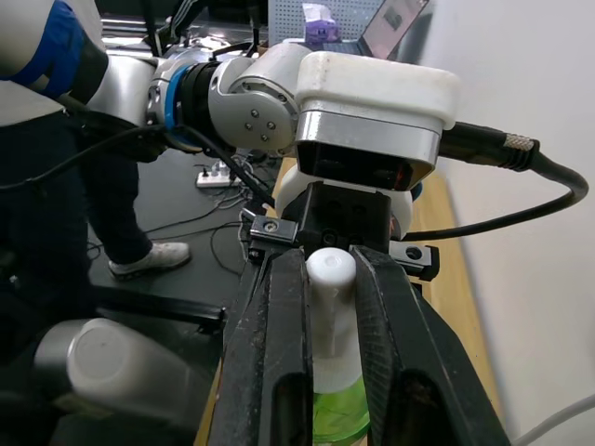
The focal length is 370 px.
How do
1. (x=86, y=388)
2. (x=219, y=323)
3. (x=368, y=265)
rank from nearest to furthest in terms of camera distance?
(x=368, y=265)
(x=86, y=388)
(x=219, y=323)

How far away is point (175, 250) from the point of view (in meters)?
1.113

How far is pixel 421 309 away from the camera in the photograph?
0.070 meters

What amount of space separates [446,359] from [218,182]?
1386 millimetres

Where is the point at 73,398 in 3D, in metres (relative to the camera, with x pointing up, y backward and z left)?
(-0.177, -0.361, 0.225)

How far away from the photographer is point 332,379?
11.5 centimetres

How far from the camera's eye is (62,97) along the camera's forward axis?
0.827 ft

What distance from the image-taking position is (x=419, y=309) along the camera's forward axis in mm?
69

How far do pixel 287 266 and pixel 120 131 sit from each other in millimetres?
242

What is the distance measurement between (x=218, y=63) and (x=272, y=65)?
0.187ft

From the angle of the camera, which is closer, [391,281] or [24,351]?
[391,281]

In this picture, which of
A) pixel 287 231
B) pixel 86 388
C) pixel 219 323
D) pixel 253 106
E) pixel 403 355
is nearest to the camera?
pixel 403 355

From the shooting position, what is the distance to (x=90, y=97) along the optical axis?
0.261 m

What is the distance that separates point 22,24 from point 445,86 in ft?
0.800

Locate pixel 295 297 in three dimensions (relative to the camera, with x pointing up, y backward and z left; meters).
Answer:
(-0.015, -0.072, 0.001)

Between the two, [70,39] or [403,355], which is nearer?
[403,355]

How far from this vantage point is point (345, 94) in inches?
4.05

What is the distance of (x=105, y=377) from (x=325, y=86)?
394 mm

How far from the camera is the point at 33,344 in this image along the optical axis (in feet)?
1.333

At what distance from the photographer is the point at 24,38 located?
21.4 cm

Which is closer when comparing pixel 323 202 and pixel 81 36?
pixel 323 202

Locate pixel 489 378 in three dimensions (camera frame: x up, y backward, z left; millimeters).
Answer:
(-177, -405, -214)

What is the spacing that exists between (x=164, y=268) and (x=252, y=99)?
991 millimetres
